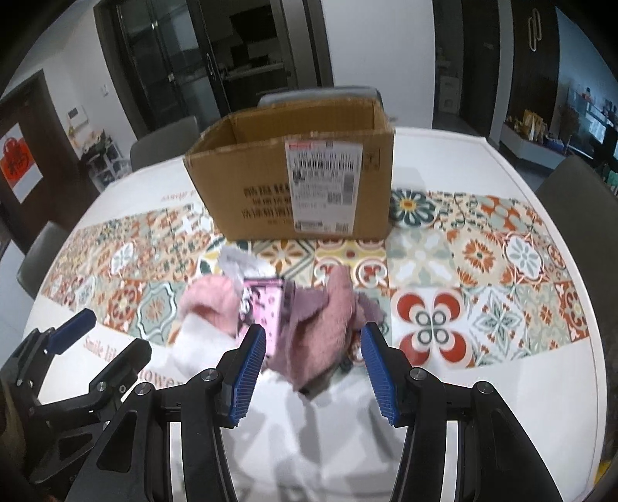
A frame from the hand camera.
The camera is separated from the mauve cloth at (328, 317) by 18.4cm.
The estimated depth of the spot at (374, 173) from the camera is 21.8cm.
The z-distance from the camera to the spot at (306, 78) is 114.5cm.
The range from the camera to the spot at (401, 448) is 15.7cm.
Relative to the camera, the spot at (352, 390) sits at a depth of 20.0cm.
